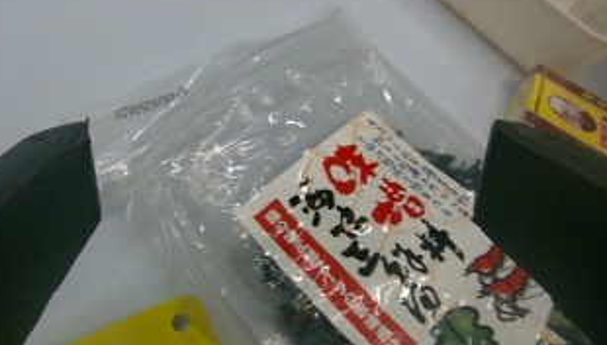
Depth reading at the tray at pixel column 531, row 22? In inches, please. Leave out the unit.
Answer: 11.4
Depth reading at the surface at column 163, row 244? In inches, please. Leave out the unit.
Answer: 7.1
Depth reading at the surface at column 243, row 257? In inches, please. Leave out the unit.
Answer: 7.2
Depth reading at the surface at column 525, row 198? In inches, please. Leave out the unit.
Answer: 3.3
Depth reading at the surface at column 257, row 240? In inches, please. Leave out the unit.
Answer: 6.9
